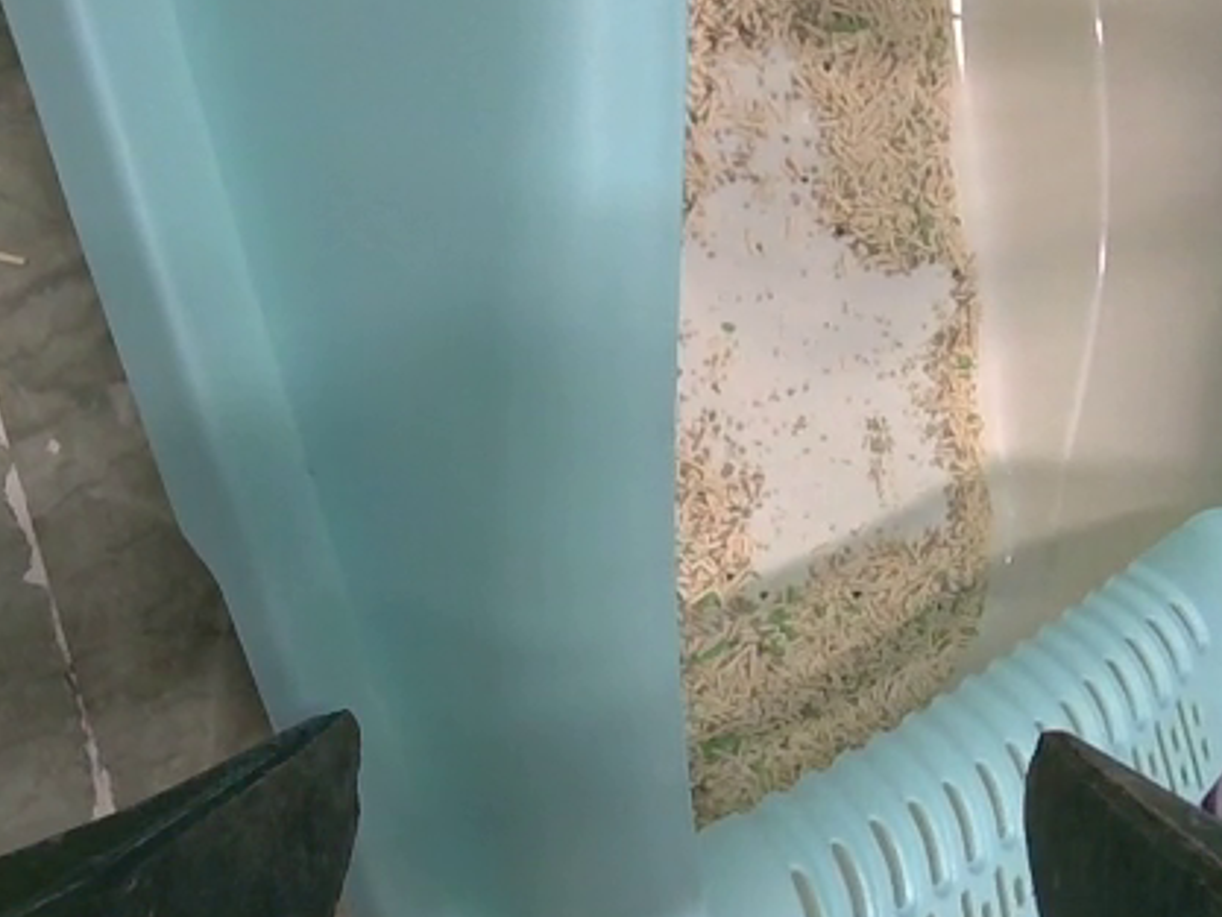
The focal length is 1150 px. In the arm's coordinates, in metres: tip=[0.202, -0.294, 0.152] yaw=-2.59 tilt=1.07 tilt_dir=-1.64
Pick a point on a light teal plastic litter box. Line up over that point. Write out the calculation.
Light teal plastic litter box: at (364, 136)
Where the gripper would land: (621, 732)
Error right in the image ≈ -0.033 m
Error up in the image ≈ 0.073 m
Image right, in the arm's axes = (cos(yaw), sin(yaw)) = (cos(-2.59), sin(-2.59)) = (-0.852, -0.524)
Image up, in the arm's axes = (-sin(yaw), cos(yaw)) = (0.524, -0.852)
Move = error right × image right + error up × image up = -0.033 × (-0.852, -0.524) + 0.073 × (0.524, -0.852) = (0.066, -0.045) m
Goal = tip + move = (0.202, -0.294) + (0.066, -0.045) = (0.268, -0.339) m
Length of the move = √(0.066² + (-0.045)²) = 0.080 m
Lined up already (within 0.02 m)? 0.080 ≥ 0.02, so no
